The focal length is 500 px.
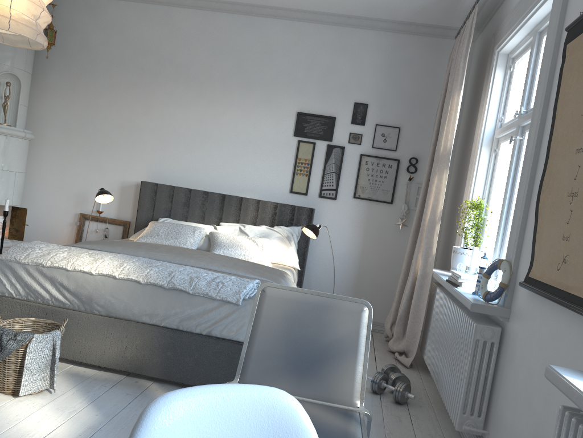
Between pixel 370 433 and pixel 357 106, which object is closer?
pixel 370 433

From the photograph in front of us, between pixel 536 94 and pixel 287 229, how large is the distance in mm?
2478

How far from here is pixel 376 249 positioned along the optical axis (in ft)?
15.5

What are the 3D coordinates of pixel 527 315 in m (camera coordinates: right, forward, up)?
(1.03, 2.20, -0.38)

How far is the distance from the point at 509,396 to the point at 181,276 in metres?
1.74

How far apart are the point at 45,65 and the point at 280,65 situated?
2.38 m

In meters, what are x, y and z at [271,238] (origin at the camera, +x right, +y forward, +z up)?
(-0.18, 4.42, -0.09)

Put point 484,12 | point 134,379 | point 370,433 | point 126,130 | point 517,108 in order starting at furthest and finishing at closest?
point 126,130 → point 484,12 → point 517,108 → point 134,379 → point 370,433

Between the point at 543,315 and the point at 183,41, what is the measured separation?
412 centimetres

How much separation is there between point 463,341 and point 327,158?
2.50 meters

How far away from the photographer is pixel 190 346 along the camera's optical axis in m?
2.69

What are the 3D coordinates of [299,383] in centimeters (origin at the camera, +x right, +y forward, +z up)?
(3, 174, -54)

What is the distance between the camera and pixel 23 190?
5.15 meters

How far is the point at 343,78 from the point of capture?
470 cm

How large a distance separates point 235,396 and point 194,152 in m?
4.36

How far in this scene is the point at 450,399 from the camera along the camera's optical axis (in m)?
2.70

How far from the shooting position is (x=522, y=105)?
9.94ft

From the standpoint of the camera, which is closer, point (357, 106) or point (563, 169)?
point (563, 169)

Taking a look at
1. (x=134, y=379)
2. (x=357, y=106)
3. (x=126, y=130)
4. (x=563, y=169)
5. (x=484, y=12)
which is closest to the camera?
(x=563, y=169)

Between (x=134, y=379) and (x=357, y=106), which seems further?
(x=357, y=106)

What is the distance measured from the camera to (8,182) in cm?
461

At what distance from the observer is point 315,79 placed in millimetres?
4733

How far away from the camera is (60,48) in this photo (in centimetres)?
504
